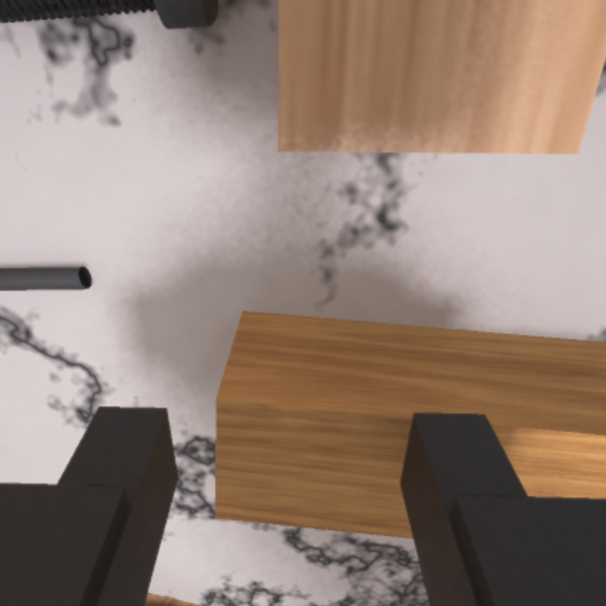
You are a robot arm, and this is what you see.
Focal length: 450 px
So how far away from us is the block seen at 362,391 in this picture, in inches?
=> It's 4.2 in away.
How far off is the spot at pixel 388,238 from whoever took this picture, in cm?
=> I'd estimate 13.0 cm.
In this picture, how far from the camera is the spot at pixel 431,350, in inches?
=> Close to 5.1 in.
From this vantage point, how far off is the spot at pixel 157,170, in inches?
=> I'd say 4.8 in.
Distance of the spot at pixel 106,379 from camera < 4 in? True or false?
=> False
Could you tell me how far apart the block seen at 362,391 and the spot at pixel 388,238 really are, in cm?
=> It's about 4.6 cm.
